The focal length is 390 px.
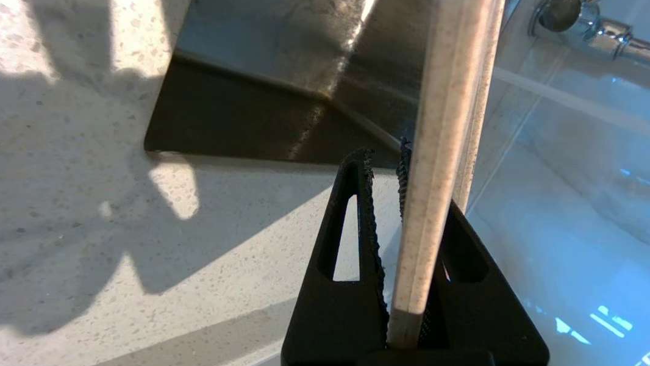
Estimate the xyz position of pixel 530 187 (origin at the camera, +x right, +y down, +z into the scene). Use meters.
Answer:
(0.298, 0.006, 0.556)

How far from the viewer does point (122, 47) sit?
17.9 cm

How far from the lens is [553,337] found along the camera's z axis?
0.544m

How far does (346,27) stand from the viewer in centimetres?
57.3

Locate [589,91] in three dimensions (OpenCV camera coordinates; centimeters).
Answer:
(35.5, -12.3, 50.4)

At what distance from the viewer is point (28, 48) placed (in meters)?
0.157

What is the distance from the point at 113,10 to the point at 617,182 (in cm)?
57.2

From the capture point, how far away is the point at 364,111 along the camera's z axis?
0.603m

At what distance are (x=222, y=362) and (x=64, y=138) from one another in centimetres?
22.2

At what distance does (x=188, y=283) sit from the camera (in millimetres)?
301

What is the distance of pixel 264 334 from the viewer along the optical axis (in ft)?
1.221

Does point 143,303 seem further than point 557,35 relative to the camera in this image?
No

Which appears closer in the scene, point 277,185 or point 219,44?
point 277,185

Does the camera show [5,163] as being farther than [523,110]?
No

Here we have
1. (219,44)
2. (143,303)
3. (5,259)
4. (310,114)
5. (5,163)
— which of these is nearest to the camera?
(5,163)

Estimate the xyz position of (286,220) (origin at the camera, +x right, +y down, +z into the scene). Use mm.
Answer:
(-33, 32, 347)

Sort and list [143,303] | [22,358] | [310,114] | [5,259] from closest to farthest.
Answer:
[5,259] < [22,358] < [143,303] < [310,114]

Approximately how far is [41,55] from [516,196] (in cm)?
57.3

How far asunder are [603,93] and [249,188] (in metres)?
0.484

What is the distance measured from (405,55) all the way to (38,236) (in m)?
0.490

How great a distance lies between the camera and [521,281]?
0.569m

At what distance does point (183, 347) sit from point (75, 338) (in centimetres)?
8.8

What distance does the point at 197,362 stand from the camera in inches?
12.49
